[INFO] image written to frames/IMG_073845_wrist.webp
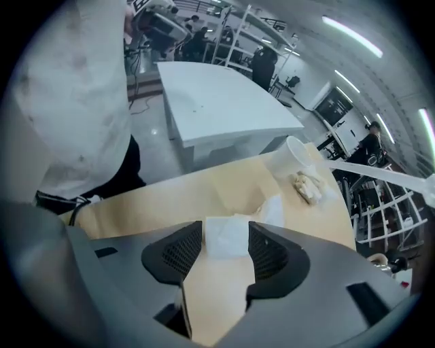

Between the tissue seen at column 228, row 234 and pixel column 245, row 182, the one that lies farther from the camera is pixel column 245, row 182.
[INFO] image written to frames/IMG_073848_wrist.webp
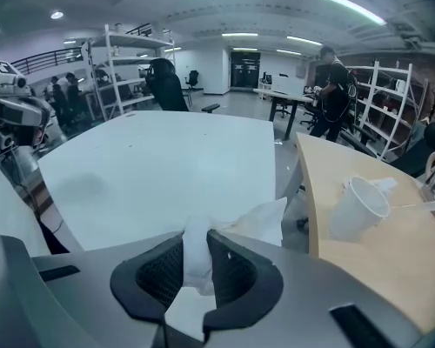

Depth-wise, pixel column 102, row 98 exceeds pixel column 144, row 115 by 44.4 inches.
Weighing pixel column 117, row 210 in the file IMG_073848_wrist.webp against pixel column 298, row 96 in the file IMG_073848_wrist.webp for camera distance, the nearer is pixel column 117, row 210 in the file IMG_073848_wrist.webp.
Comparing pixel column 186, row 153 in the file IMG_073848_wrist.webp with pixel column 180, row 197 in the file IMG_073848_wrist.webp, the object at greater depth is pixel column 186, row 153 in the file IMG_073848_wrist.webp.
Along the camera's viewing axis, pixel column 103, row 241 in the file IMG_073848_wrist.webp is 5.0 inches out.
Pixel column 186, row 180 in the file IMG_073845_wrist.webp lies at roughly 5.8 inches from the camera.
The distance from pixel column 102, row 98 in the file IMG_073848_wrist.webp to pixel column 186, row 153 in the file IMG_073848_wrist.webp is 112.8 inches.
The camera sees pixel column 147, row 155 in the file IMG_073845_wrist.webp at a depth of 37.1 inches.
